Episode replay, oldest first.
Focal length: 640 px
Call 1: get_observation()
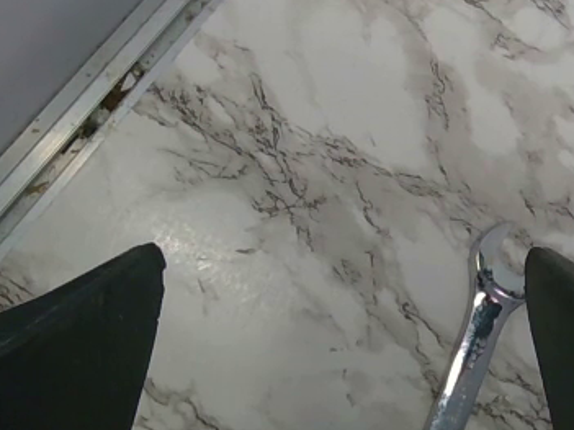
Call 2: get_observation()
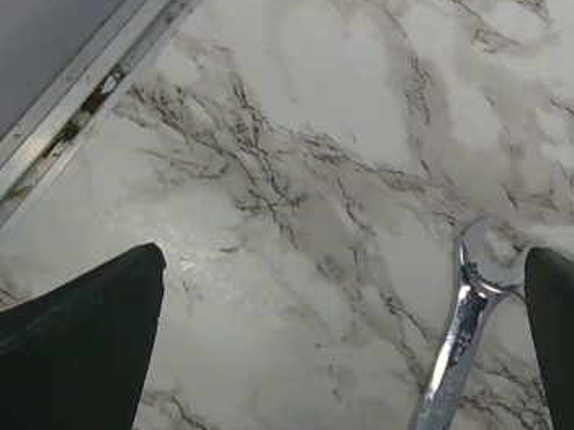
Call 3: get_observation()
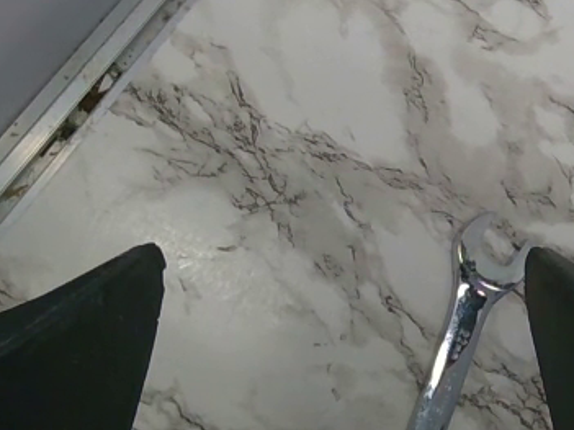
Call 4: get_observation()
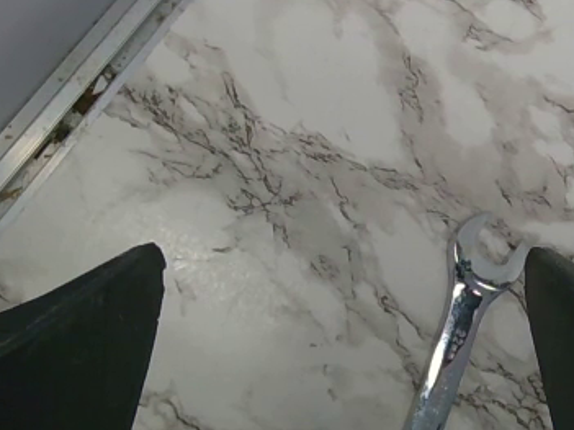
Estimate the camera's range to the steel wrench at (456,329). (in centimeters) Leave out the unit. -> 33.7
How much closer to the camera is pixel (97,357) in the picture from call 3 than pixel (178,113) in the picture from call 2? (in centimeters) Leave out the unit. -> 22.2
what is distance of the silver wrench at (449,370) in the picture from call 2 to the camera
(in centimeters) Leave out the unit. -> 33.3
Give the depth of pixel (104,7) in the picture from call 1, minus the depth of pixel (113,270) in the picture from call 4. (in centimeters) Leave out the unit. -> 21.6
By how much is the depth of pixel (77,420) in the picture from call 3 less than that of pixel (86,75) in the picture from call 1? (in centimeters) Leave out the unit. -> 24.3
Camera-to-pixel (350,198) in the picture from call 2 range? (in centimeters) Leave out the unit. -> 34.4
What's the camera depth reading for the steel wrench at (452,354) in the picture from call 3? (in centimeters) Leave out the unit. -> 33.4
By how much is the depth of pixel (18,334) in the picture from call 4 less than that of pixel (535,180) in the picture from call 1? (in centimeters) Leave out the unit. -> 25.6
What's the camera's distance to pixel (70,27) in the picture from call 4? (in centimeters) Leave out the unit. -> 35.8
